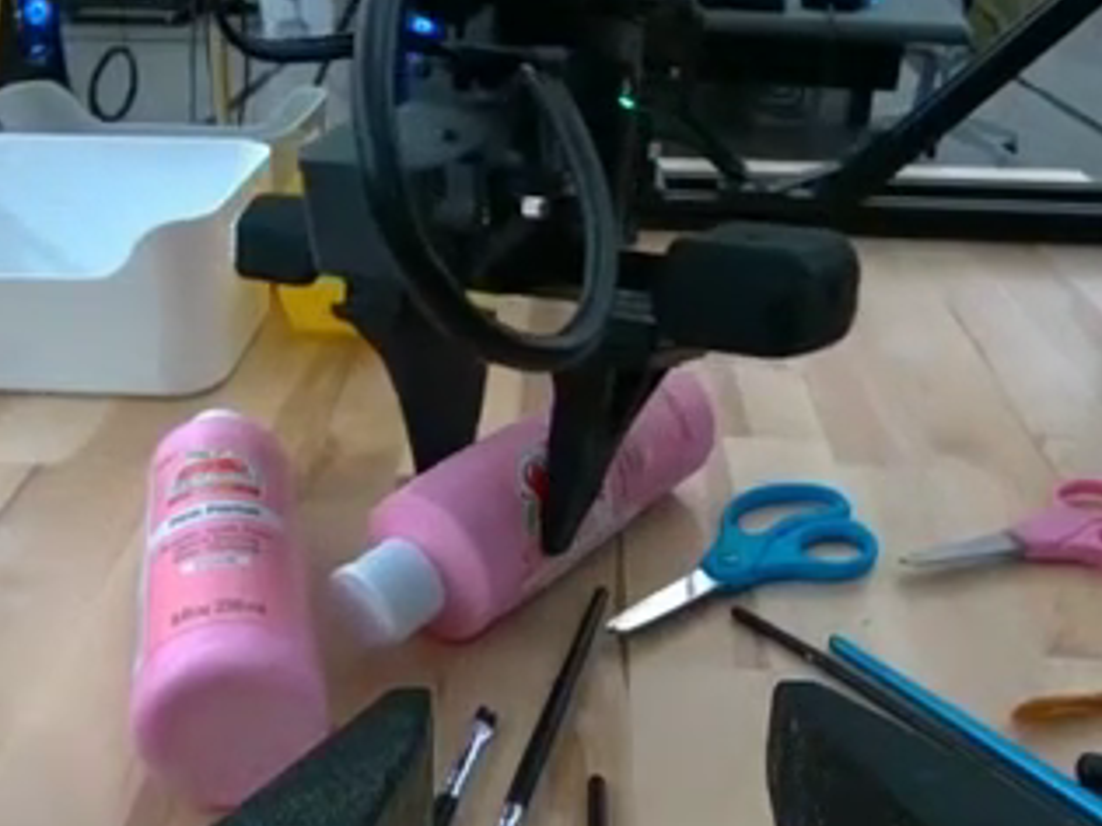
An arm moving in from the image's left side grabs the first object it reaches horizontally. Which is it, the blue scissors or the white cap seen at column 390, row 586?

the white cap

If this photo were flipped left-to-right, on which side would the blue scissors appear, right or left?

left

